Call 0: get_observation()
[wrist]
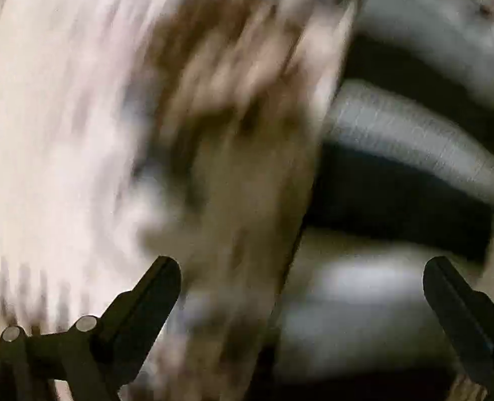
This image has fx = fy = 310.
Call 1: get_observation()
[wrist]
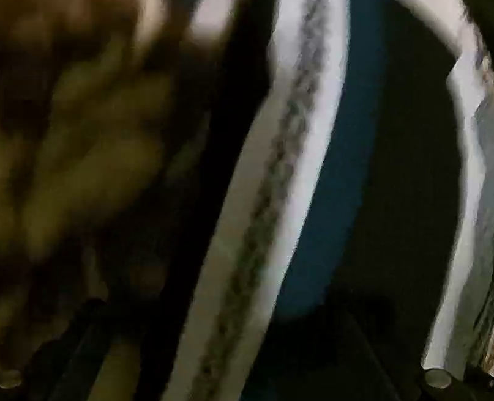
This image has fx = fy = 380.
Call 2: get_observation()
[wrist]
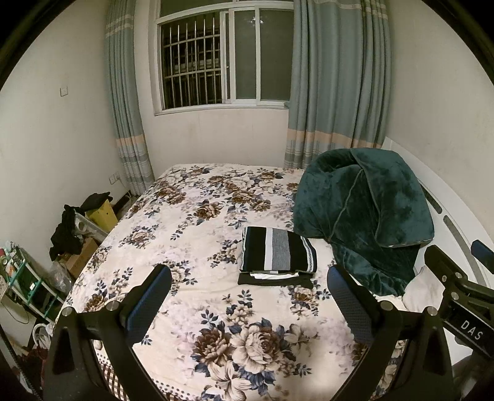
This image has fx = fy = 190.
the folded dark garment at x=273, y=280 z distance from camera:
73.7 cm
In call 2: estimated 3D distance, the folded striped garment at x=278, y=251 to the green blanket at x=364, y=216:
50.9 cm
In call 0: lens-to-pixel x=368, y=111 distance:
25.9 cm
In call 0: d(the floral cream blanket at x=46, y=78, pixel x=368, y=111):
30.8 cm
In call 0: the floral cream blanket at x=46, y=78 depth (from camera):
23.0 cm
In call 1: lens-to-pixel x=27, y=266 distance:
10.3 cm
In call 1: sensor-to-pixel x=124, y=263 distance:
12.4 cm
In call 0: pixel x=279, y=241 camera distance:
25.0 cm
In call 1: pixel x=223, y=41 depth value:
14.0 cm
